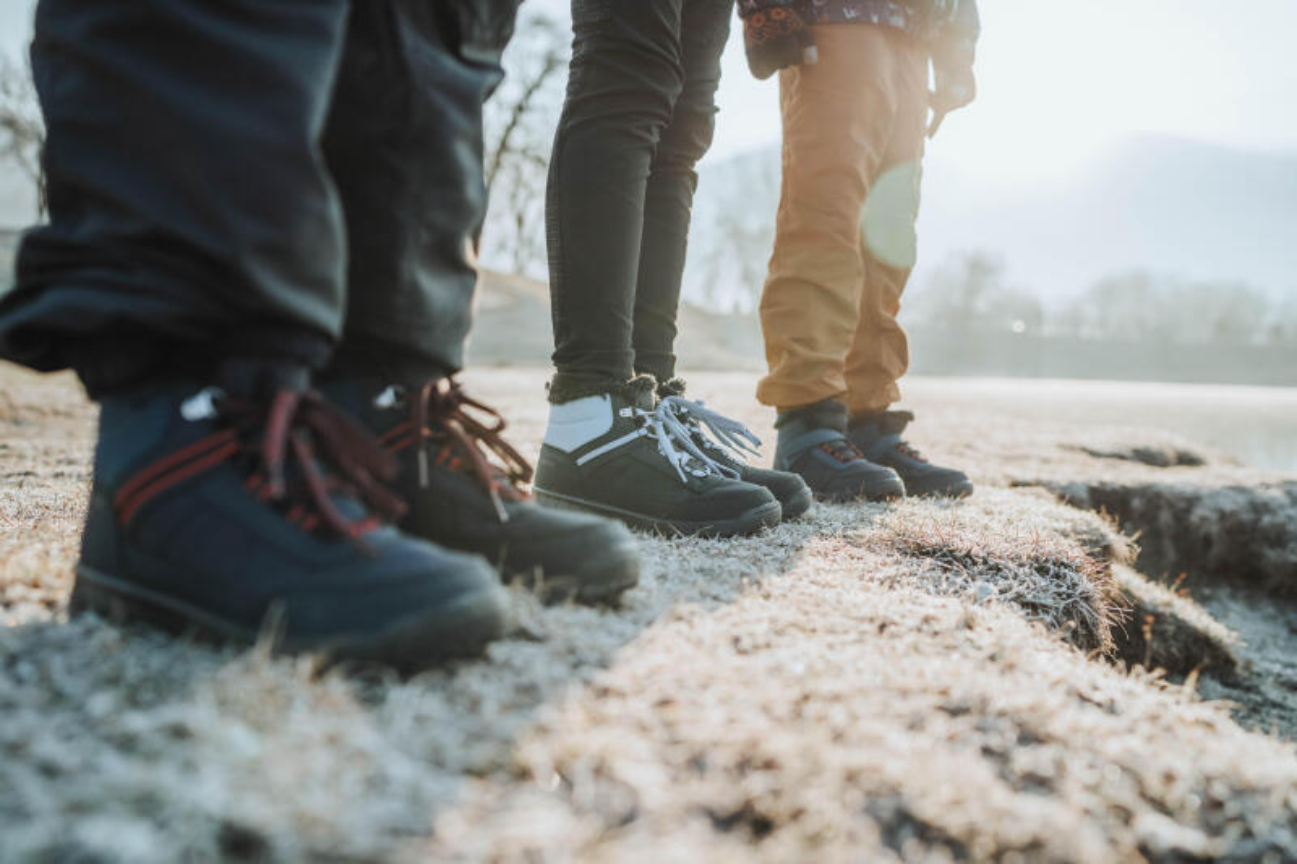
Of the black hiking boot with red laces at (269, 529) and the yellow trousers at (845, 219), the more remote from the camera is the yellow trousers.
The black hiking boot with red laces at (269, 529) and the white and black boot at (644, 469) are 42.4 cm apart.
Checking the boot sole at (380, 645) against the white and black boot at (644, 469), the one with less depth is the boot sole.
